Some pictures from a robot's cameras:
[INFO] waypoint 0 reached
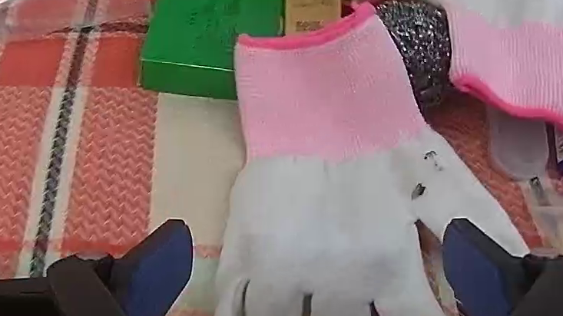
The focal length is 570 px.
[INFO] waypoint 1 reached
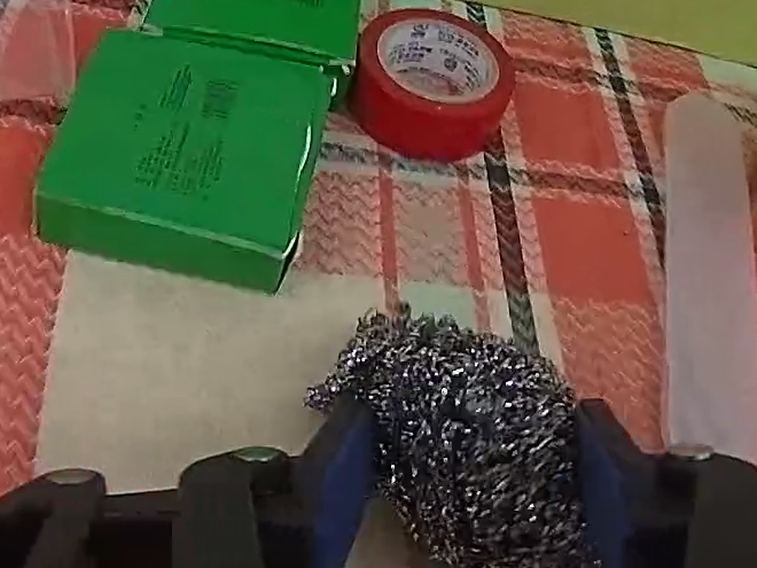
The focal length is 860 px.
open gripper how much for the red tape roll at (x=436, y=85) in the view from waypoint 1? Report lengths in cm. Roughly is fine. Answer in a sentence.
It measures about 4 centimeters.
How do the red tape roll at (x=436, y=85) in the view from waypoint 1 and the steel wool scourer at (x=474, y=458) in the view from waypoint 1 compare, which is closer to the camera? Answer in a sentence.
The steel wool scourer is closest.
